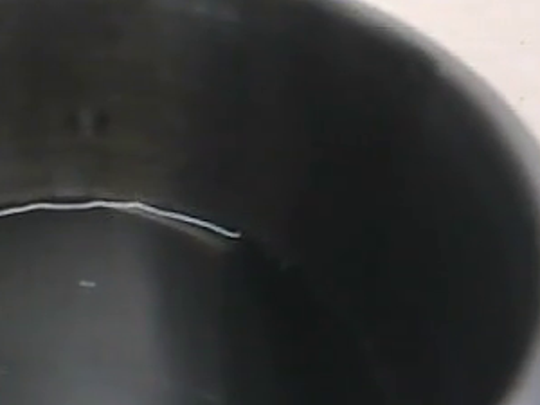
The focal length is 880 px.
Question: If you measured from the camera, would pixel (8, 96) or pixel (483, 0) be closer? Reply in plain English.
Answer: It's pixel (8, 96).

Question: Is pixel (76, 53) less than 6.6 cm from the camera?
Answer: No.

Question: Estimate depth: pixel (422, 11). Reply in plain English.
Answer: Pixel (422, 11) sits about 42.7 cm away.

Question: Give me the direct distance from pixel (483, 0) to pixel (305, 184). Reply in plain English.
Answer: I'd say 35.1 cm.

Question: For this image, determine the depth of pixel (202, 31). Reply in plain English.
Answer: Close to 11.4 cm.

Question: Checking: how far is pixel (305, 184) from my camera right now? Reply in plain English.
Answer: 11.8 cm.

